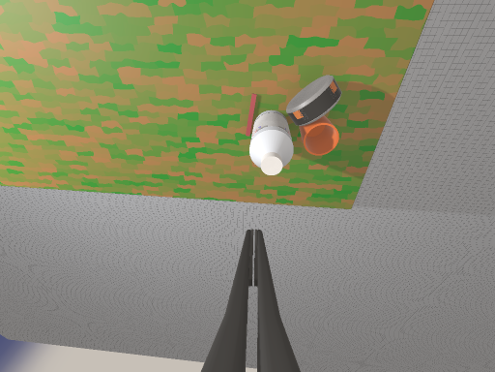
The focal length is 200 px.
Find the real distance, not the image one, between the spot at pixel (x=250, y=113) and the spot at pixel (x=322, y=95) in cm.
14.2 cm.

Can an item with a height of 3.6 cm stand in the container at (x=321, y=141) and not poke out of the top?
Yes.

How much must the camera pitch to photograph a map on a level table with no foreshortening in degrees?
35°.

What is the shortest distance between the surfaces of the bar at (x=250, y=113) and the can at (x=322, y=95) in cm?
6.1 cm.

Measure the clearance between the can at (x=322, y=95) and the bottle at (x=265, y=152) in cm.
1.1 cm.

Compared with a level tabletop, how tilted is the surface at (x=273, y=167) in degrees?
0°.

